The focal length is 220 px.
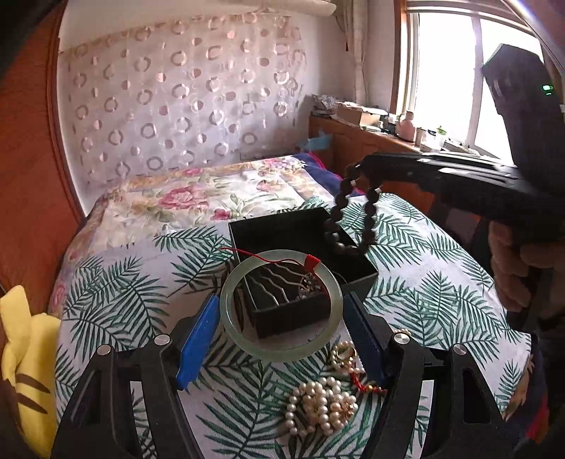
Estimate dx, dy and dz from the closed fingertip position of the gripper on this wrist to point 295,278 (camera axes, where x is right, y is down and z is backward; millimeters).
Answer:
(16, 10, -125)

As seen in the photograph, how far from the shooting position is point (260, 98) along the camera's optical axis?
1.699 metres

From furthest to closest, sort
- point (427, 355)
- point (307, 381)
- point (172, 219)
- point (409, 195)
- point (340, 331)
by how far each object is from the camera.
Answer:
point (409, 195) > point (172, 219) > point (340, 331) > point (307, 381) > point (427, 355)

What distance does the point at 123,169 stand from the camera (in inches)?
59.96

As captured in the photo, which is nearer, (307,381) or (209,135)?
(307,381)

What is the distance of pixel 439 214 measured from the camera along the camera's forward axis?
1.196 m

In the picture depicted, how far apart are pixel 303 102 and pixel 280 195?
58.25 inches

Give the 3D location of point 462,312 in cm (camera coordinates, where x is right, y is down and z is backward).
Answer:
(25.2, 10.1, -21.3)

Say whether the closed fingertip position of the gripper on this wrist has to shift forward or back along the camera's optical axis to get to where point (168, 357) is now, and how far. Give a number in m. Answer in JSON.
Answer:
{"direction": "back", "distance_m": 0.067}

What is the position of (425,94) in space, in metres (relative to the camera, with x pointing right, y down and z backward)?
(1.255, -1.277, -1.260)

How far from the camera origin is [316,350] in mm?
107

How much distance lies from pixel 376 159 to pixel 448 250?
11.95 inches

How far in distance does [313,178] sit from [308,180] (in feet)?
0.157

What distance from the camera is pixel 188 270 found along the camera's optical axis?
0.871 feet

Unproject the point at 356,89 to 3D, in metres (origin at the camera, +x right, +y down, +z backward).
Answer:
(0.711, -1.447, -1.626)

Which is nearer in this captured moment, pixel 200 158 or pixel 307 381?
pixel 307 381

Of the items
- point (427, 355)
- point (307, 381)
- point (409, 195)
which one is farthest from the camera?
point (409, 195)

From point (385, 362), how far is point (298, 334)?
15.2 centimetres

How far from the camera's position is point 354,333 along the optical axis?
9.2cm

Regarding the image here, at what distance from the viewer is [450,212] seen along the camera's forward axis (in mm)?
1236

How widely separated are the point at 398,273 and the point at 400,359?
0.792 ft

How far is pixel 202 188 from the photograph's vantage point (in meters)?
1.089

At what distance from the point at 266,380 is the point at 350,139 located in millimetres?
1844

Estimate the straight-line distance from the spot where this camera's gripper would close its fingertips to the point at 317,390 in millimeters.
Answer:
95

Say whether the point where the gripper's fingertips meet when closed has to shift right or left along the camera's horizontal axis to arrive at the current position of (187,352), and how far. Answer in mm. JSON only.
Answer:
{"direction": "left", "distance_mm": 35}

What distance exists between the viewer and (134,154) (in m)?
1.503

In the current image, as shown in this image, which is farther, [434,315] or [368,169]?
[434,315]
